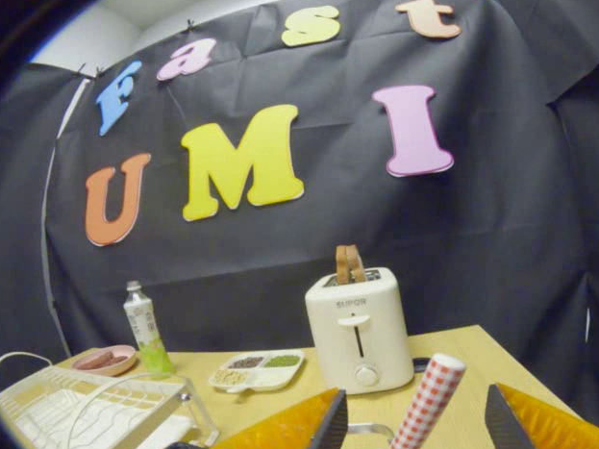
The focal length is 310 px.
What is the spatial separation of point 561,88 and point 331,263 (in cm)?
79.1

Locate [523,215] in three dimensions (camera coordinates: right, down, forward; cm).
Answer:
(51.2, -4.1, 58.7)

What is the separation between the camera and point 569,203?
0.541 meters

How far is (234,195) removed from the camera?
78.3cm

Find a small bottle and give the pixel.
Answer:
(144, 330)

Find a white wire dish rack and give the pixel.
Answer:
(82,411)

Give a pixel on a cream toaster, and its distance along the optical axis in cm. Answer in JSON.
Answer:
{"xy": [359, 330], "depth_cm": 36.2}

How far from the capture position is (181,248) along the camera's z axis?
796 mm

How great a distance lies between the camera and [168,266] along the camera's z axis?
79.8cm

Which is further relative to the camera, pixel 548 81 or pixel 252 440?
pixel 548 81

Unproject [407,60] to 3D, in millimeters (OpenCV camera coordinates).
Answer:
(243, -555, 736)

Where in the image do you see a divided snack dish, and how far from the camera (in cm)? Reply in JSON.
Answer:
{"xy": [258, 370], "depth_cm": 47.7}

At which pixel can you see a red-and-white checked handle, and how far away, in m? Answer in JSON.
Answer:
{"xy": [418, 421], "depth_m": 0.087}

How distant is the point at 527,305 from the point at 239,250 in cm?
72.1

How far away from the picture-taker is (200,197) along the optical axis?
0.807 metres

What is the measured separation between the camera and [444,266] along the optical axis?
0.634 meters

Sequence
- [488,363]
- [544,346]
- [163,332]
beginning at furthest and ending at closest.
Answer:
[163,332], [544,346], [488,363]

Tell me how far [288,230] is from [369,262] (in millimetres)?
208

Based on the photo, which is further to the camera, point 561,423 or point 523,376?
point 523,376

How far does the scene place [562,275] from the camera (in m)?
0.531

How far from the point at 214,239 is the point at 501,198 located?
71.4 cm

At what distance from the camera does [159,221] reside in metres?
0.825

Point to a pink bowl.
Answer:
(106, 361)
